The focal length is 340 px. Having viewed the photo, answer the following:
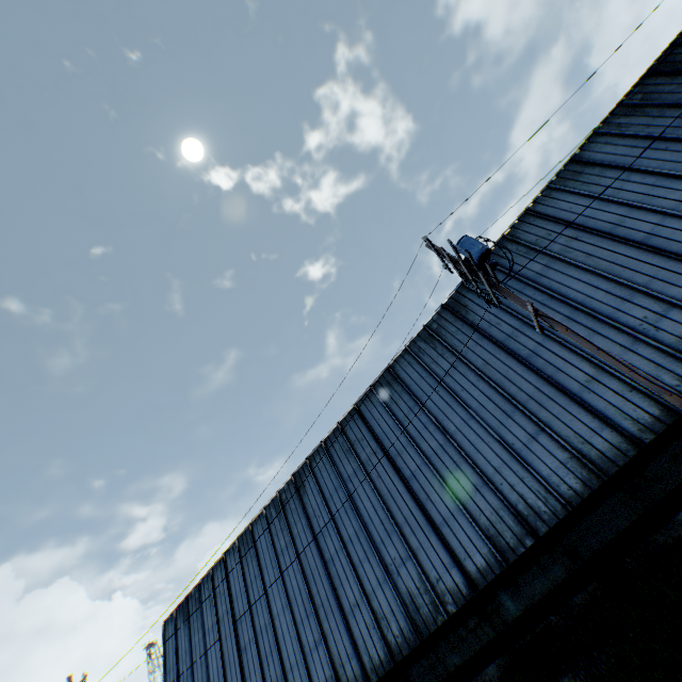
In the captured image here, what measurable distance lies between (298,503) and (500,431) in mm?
11608

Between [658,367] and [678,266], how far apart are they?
365 cm

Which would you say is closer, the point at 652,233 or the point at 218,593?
the point at 652,233

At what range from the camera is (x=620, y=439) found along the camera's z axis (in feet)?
35.6

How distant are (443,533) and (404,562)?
2148 mm

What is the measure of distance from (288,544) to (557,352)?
53.0 ft

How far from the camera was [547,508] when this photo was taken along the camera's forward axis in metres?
11.4

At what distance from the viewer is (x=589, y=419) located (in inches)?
456

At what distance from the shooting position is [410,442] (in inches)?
620

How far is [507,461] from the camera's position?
1275cm

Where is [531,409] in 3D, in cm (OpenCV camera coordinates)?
(719, 260, 1290)

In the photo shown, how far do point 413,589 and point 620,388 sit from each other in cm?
1051

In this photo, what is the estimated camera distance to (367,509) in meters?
15.9

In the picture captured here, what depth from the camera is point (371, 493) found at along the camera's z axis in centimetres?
1609

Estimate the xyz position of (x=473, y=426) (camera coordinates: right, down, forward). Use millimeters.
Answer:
(5486, 3547, 14102)

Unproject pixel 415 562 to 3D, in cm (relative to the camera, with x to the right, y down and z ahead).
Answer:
(293, 874, 1348)

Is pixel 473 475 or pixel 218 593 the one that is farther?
pixel 218 593

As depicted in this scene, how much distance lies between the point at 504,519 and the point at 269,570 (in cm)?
1314

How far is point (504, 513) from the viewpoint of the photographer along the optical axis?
40.0 ft

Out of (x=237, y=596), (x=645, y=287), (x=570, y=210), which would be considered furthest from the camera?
(x=237, y=596)

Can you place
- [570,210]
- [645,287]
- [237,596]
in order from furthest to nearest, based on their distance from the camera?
[237,596] > [570,210] > [645,287]

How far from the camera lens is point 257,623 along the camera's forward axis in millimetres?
17641

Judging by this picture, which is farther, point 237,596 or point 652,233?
point 237,596
